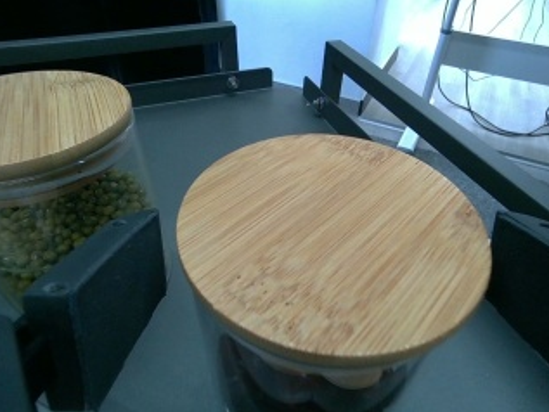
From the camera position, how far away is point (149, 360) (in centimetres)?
14.9

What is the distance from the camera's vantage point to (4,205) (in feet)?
0.358

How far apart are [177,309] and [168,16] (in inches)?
50.65

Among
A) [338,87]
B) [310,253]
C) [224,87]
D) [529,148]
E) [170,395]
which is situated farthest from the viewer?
[529,148]

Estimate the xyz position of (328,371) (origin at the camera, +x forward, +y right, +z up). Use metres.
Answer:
(0.063, 0.009, -0.028)

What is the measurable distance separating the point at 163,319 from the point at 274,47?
172.3 centimetres

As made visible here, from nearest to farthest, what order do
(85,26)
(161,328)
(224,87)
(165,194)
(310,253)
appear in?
1. (310,253)
2. (161,328)
3. (165,194)
4. (224,87)
5. (85,26)

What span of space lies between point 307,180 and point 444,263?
31mm

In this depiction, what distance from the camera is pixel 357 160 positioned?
8.5 centimetres

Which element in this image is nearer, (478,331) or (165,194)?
(478,331)

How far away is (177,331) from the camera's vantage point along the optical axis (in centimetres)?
15.8

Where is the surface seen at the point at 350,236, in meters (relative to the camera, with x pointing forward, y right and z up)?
(0.067, 0.014, -0.005)

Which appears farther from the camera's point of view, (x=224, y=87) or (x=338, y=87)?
(x=224, y=87)

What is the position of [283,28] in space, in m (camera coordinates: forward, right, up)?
(1.629, 0.039, 0.771)

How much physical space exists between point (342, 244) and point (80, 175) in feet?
0.276

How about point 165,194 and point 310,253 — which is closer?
point 310,253

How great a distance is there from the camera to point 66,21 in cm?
126.6

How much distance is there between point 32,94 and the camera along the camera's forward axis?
0.132 meters

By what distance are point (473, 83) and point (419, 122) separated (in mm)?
2124

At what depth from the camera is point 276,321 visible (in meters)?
0.056

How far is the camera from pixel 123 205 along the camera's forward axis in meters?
0.132

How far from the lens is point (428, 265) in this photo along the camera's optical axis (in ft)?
0.239

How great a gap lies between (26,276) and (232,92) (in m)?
0.232
